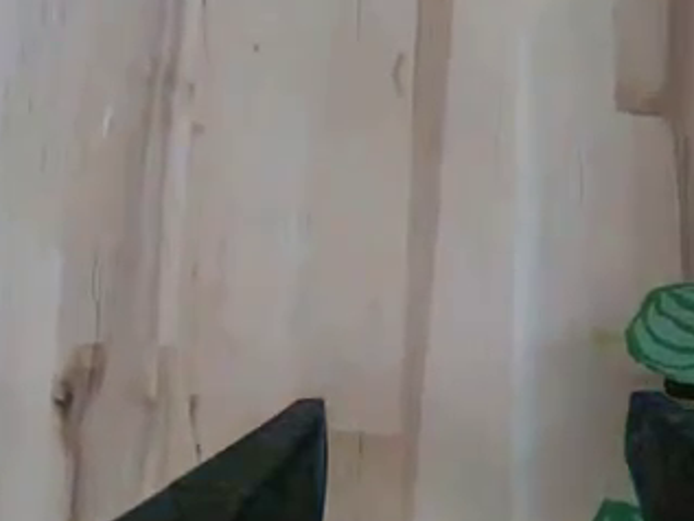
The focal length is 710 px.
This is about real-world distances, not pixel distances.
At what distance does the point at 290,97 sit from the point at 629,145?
144 mm

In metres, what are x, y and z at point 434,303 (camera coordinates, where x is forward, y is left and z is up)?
(0.283, -0.036, -0.017)

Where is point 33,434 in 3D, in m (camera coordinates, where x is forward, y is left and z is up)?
(0.269, 0.115, -0.065)

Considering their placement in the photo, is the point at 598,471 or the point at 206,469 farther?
the point at 598,471

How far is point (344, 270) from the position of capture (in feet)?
0.930

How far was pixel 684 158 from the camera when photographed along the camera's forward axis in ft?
0.976

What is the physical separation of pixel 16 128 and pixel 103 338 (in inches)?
3.47

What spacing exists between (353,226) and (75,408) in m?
0.125

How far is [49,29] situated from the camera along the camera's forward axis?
29.6 cm

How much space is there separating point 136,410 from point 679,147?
248 millimetres

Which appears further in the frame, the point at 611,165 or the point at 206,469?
the point at 611,165

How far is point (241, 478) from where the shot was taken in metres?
0.076

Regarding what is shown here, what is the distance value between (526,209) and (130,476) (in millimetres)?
187

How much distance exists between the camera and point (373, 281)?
28.3 cm

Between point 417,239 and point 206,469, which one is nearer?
point 206,469

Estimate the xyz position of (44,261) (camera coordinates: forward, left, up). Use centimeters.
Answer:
(28.0, 11.3, -0.1)

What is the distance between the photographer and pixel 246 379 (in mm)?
275

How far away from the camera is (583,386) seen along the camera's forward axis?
0.279m

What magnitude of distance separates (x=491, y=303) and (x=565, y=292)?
0.105 ft

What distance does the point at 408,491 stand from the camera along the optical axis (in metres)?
0.270

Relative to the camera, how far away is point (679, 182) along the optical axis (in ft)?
0.970
